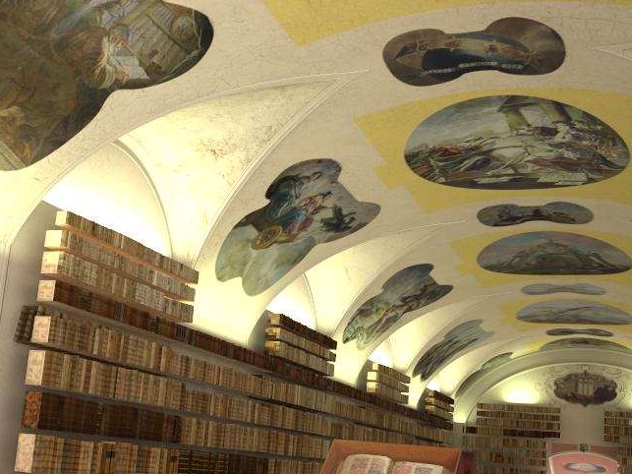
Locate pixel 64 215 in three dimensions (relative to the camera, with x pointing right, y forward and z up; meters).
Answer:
(-3.42, 11.67, 0.29)

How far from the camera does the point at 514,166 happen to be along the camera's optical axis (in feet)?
55.2

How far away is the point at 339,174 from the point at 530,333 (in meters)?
20.1

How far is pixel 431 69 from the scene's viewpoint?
1301cm

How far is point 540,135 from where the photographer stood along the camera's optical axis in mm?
15207

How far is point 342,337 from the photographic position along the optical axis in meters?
23.3

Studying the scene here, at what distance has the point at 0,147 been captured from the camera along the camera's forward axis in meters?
10.5

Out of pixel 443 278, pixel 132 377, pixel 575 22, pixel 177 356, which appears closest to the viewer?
pixel 575 22

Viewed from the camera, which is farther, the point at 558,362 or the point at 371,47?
the point at 558,362

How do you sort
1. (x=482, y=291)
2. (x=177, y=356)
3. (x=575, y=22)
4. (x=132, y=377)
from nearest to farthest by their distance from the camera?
(x=575, y=22) → (x=132, y=377) → (x=177, y=356) → (x=482, y=291)

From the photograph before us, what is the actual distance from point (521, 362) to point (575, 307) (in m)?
9.29

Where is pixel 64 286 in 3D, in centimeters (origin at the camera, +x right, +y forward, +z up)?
(-340, 1154, -66)

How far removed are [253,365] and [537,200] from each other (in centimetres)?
686

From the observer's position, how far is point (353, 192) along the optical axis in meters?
17.0

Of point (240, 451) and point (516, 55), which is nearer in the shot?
point (516, 55)

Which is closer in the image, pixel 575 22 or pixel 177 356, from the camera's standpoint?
pixel 575 22

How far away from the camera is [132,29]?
414 inches

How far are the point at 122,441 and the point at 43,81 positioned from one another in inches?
247

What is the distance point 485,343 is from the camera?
110ft

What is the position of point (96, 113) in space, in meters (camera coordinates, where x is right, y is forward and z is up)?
(-2.87, 11.37, 1.62)

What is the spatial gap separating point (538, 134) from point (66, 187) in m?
7.87

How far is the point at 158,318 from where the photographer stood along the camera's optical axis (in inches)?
547

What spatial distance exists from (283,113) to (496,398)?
1073 inches
